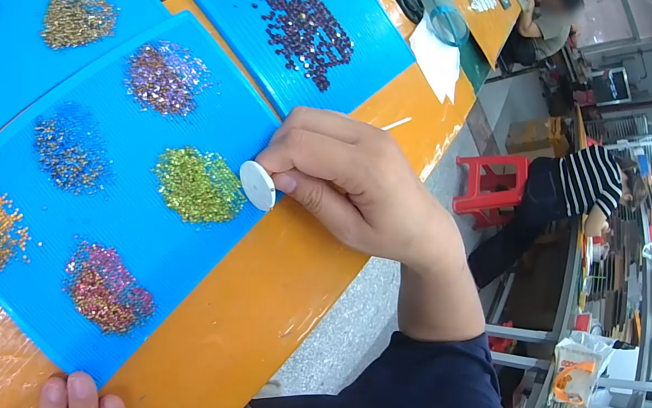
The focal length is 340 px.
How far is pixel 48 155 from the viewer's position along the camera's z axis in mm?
125

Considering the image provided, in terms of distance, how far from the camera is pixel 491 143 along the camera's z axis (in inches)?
95.57

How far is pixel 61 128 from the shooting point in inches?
5.15

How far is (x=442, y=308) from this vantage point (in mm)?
287

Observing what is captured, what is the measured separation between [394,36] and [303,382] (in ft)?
3.81

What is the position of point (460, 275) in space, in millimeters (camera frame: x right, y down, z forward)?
(111, 55, 256)

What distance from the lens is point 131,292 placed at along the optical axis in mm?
149

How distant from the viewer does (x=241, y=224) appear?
19.6 centimetres

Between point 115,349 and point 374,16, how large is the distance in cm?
35.3

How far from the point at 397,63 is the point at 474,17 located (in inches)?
16.90

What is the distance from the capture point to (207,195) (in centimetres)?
18.1

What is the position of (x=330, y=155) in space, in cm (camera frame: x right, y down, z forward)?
(0.2, -2.5, 17.2)

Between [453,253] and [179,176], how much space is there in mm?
192

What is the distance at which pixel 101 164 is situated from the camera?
0.14m

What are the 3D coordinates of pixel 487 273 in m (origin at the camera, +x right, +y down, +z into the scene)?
(1.064, 0.414, 1.987)

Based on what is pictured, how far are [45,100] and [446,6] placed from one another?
1.393 ft

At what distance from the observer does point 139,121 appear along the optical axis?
0.16 m

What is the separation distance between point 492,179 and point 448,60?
1.84 meters

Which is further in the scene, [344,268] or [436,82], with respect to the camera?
[436,82]
